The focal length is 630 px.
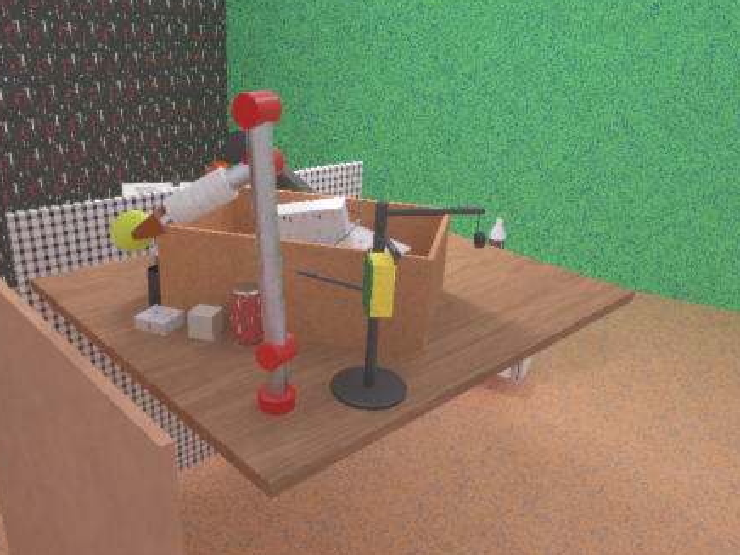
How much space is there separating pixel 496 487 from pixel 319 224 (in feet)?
4.217

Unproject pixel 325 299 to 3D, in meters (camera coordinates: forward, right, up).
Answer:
(1.329, -0.096, -0.047)

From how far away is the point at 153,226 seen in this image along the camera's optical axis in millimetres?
1102

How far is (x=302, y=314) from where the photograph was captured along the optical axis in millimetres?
1353

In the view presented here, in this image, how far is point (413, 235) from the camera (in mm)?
1649

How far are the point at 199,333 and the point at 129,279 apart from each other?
0.404 m

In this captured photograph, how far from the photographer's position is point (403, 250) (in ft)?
4.999

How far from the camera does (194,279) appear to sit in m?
1.378

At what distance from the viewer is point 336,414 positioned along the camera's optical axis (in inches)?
43.88

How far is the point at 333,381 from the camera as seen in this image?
1195 millimetres

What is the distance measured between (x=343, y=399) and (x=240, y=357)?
10.48 inches

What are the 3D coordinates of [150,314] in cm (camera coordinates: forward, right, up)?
(137.1, -48.5, -8.2)

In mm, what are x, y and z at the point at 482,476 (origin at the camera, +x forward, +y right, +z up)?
(2332, 413, -732)

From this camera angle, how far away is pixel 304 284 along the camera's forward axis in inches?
52.23

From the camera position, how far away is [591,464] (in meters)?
2.449

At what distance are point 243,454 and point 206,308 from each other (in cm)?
45.3

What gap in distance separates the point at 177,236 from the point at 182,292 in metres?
0.131
